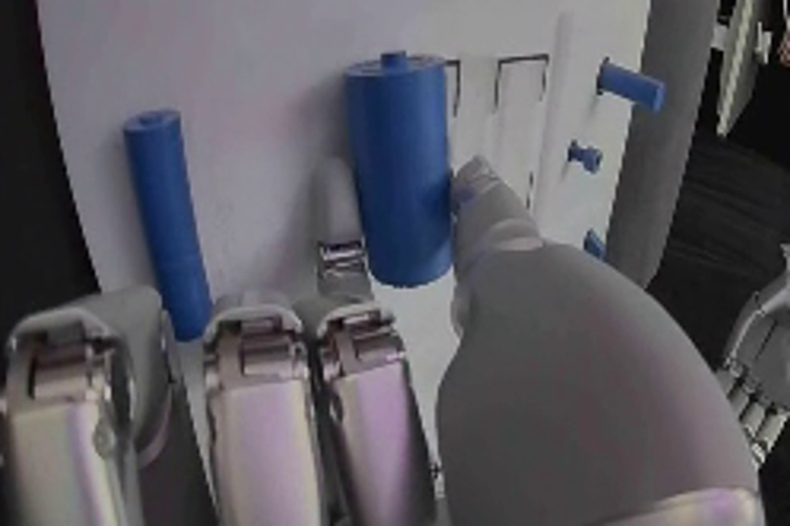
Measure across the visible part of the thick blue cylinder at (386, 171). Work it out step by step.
Physical size ≈ 3.1 cm
Endpoints: (352, 173), (447, 168)
Apparent size = √((447 - 352)² + (173 - 168)²) = 95 px
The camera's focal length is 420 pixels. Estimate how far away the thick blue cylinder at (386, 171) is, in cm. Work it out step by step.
Depth = focal length · physical size / apparent size = 420 · 3.1 / 95 = 13.7 cm
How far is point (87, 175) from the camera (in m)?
0.08
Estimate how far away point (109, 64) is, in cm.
8.0
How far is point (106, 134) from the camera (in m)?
0.08
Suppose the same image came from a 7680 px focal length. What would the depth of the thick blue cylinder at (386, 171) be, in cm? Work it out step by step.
Depth = focal length · physical size / apparent size = 7680 · 3.1 / 95 = 250.6 cm
